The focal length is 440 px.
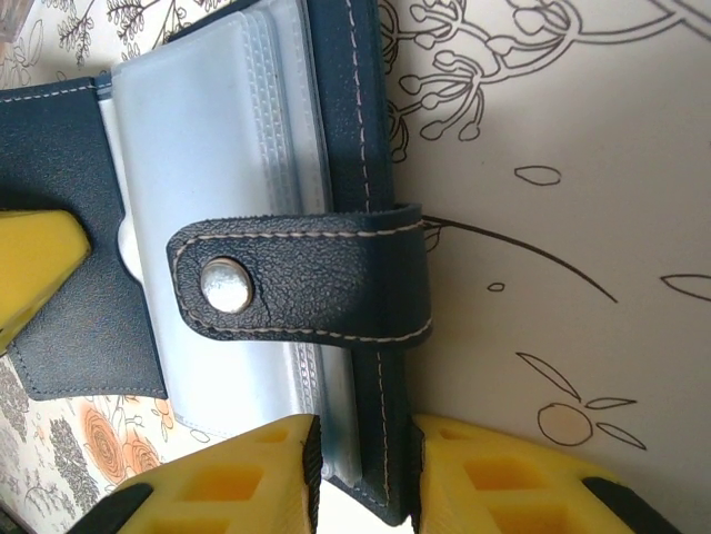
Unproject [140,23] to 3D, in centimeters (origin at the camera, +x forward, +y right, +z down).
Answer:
(11.7, -5.9, -6.6)

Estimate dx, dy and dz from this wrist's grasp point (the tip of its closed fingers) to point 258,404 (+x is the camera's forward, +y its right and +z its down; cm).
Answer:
(0.7, -2.5, -0.4)

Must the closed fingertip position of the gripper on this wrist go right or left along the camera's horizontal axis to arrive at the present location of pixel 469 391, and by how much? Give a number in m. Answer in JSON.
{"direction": "right", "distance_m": 0.020}

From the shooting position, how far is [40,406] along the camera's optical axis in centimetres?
25.3

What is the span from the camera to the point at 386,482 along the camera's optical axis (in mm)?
89

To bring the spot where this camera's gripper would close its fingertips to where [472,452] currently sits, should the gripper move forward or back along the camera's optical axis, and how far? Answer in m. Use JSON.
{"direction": "back", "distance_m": 0.021}

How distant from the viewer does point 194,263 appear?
7.4 cm

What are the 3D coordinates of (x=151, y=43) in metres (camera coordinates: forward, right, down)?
(0.116, -0.056, -0.060)

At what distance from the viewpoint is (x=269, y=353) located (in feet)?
0.312

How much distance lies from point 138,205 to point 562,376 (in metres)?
0.104

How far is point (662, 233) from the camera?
5.9 cm

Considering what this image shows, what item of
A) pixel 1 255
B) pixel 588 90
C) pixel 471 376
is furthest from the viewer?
pixel 1 255

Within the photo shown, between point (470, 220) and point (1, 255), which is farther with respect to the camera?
point (1, 255)

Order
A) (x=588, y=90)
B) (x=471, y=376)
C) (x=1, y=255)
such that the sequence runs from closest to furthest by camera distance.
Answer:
(x=588, y=90) < (x=471, y=376) < (x=1, y=255)

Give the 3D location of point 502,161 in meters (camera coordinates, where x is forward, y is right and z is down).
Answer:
(0.069, 0.023, -0.017)

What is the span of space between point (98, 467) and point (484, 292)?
9.05 inches

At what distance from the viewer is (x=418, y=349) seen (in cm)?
8.7

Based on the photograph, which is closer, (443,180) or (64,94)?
(443,180)

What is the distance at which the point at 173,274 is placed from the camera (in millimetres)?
77

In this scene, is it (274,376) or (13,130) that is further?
(13,130)

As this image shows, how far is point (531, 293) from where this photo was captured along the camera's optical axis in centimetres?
7.1

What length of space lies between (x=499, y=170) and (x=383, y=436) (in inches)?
2.18

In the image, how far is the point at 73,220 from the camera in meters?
0.136

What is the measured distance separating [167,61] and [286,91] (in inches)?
1.31

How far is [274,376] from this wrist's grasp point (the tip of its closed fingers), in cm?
2.3

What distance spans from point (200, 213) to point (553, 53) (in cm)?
7.4

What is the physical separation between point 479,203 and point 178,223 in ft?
0.226
